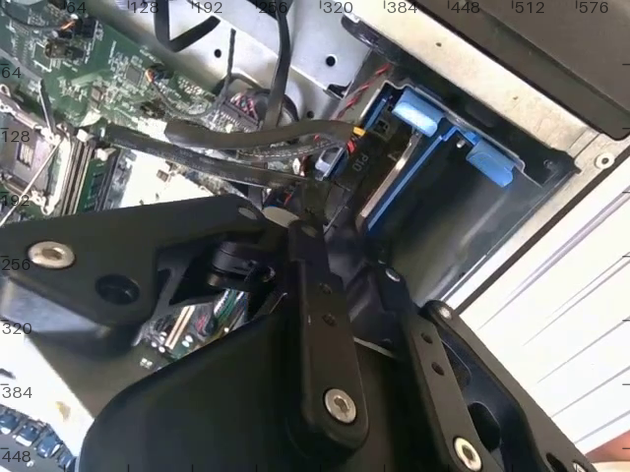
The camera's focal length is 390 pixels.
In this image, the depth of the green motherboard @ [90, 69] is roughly 30.0 cm.
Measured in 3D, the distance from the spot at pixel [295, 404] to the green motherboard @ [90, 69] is 33.2 cm.
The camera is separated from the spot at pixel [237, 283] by 10.6 cm.
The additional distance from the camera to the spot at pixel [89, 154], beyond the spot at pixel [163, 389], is 25.8 cm.
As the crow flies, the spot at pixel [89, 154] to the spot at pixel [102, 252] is 29.4 cm.
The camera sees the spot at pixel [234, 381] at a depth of 6.9 cm.
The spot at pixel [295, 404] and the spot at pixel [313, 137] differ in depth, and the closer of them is the spot at pixel [295, 404].
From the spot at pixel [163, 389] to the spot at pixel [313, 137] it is 10.9 cm.
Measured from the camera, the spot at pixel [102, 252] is 7.4 cm away.
